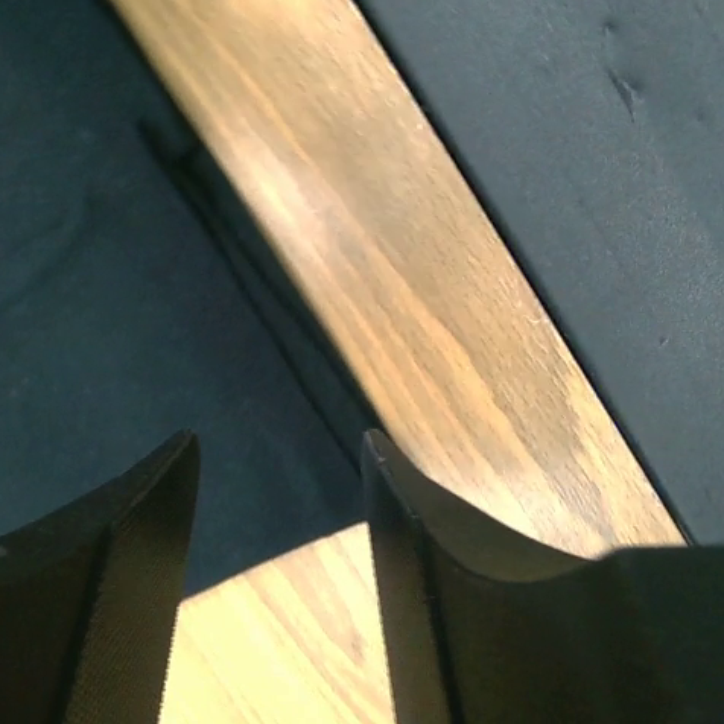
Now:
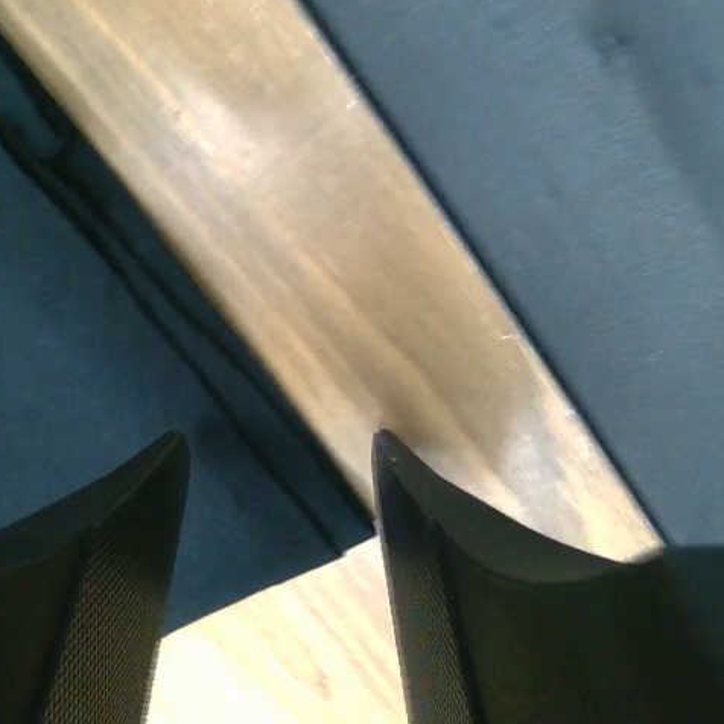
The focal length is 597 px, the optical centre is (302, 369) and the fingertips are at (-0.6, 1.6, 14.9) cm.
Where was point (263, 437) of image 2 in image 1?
[324, 398]
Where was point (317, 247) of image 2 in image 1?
[383, 240]
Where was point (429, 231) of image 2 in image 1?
[476, 230]
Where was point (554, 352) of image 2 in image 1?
[578, 336]
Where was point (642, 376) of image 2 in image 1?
[653, 360]
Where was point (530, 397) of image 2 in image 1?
[554, 375]
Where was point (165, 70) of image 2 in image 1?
[275, 96]
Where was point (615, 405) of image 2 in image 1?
[629, 385]
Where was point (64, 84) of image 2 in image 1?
[193, 102]
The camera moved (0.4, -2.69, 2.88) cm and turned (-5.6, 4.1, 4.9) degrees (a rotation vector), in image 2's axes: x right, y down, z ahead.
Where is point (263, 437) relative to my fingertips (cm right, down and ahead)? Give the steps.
In image 1: (324, 398)
Lens distortion: small
With the camera's turn undone = (324, 398) rotated by (5.6, -4.1, -4.9) degrees = (281, 339)
Parallax in y = 339 − 437 = -98 px
Pixels from centre = 339 − 369 = -30 px
Depth = (focal length × move down − pixels from centre × move ahead) ÷ parallax = (597 × (-2.69) − (-30) × 2.88) ÷ (-98) = (-1605.93 − (-86.4)) ÷ (-98) = -1519.53 ÷ (-98) = 15.5 cm
Right of the camera = (x − centre x) × depth ÷ focal length = (263 − 302) × 15.5 ÷ 597 = -1.0 cm
Down from the camera = (y − centre y) × depth ÷ focal length = (437 − 369) × 15.5 ÷ 597 = 1.8 cm
From the fingertips = (right, down, depth) − fingertips = (-1.0, 1.8, 15.5) − (-0.6, 1.6, 14.9) = (-0.4, 0.2, 0.6) cm
Between the fingers? yes
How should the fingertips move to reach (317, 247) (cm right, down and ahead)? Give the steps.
In image 1: (383, 240)
Lens distortion: small
With the camera's turn undone = (383, 240) rotated by (5.6, -4.1, -4.9) degrees = (327, 174)
Parallax in y = 174 − 247 = -73 px
Pixels from centre = 174 − 369 = -195 px
Depth = (focal length × move down − pixels from centre × move ahead) ÷ parallax = (597 × (-2.69) − (-195) × 2.88) ÷ (-73) = (-1605.93 − (-561.6)) ÷ (-73) = -1044.33 ÷ (-73) = 14.3 cm
Right of the camera = (x − centre x) × depth ÷ focal length = (317 − 302) × 14.3 ÷ 597 = 0.4 cm
Down from the camera = (y − centre y) × depth ÷ focal length = (247 − 369) × 14.3 ÷ 597 = -2.9 cm
From the fingertips = (right, down, depth) − fingertips = (0.4, -2.9, 14.3) − (-0.6, 1.6, 14.9) = (1.0, -4.5, -0.6) cm
Between the fingers? no
